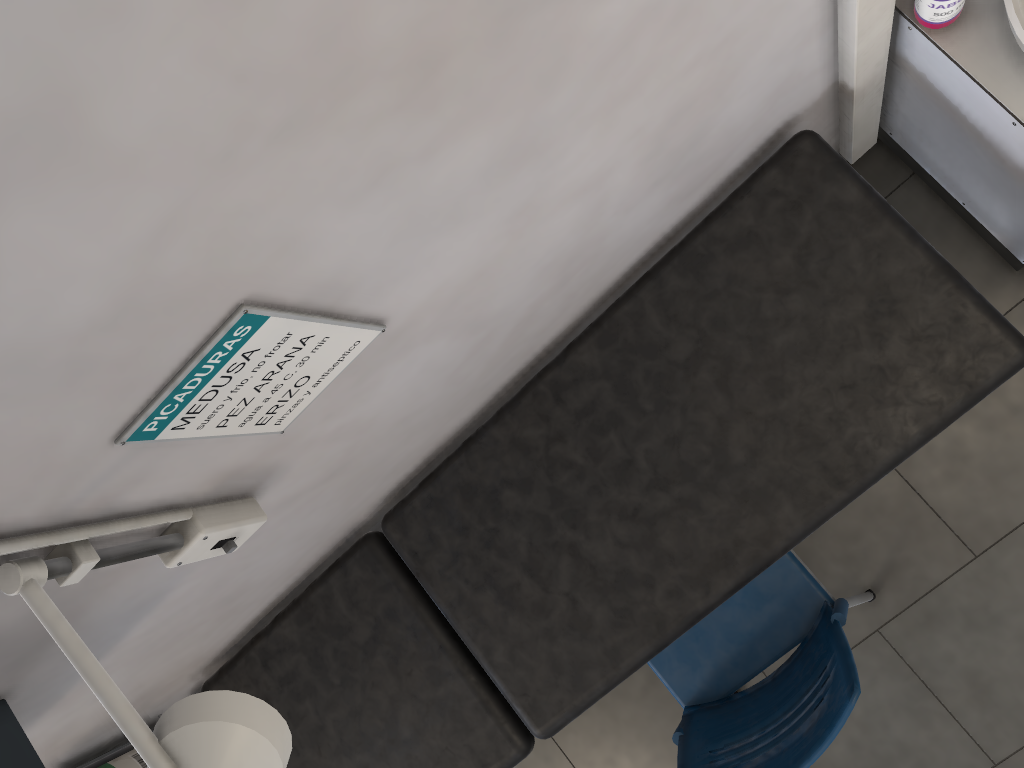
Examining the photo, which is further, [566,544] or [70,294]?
[566,544]

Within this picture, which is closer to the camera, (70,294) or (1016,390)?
(70,294)

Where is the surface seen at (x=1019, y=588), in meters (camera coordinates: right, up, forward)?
(1.242, -0.501, 2.225)

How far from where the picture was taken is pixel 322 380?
1.238m

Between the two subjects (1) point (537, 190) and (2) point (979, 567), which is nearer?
(1) point (537, 190)

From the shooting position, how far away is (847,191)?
5.567ft

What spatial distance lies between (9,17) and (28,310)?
28.2 centimetres

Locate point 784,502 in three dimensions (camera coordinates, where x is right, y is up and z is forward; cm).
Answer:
(51.9, -22.6, 173.0)

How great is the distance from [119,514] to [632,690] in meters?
1.758

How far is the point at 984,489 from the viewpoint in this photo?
225.3 centimetres

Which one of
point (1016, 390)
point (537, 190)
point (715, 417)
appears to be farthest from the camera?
point (1016, 390)

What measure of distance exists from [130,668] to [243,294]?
116.8cm

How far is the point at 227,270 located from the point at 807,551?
1923mm

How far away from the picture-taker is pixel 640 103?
4.000ft

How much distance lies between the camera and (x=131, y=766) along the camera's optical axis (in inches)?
84.21

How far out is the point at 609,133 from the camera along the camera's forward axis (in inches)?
48.47

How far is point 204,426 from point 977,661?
6.608 ft

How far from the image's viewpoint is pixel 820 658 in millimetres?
1802

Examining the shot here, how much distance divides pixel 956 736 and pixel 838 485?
1026 mm

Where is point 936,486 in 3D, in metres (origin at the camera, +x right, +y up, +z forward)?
(1.070, -0.258, 2.290)

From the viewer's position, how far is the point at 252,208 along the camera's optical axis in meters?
0.830

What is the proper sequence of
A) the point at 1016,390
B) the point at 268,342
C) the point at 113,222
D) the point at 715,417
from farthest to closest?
the point at 1016,390, the point at 715,417, the point at 268,342, the point at 113,222

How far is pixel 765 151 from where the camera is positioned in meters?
1.820
